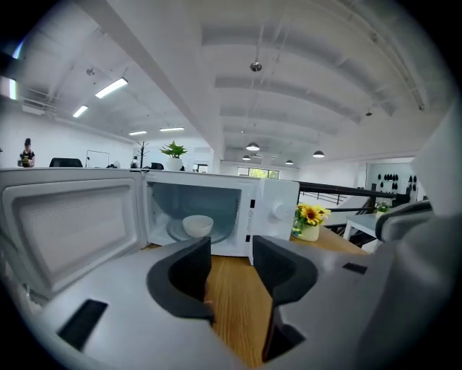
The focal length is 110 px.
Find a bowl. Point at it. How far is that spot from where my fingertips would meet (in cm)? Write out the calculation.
Where the fingertips would meet: at (239, 234), depth ≈ 11.0 cm
Bowl: at (197, 225), depth ≈ 33.5 cm
Forward = object depth − fingertip depth = 33.5 − 11.0 = 22.5 cm
Right of the fingertips ≈ -12.0 cm
Down from the fingertips ≈ 7.9 cm
Total distance = √(forward² + right² + down²) = √(22.5² + (-12.0)² + 7.9²) = 26.7 cm
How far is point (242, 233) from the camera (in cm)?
29.2
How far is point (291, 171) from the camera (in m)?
6.328
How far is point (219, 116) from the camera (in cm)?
416.4
